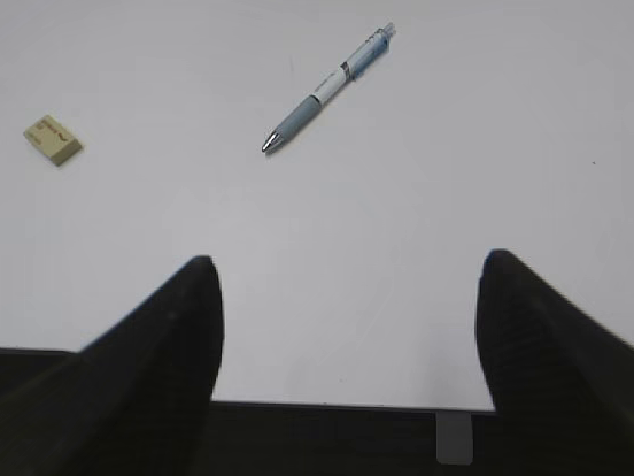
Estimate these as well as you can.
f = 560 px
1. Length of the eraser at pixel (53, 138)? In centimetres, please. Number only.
3.4
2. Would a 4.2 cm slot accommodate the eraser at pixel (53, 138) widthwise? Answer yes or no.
Yes.
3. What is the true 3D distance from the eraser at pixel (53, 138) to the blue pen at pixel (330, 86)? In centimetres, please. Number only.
18.7
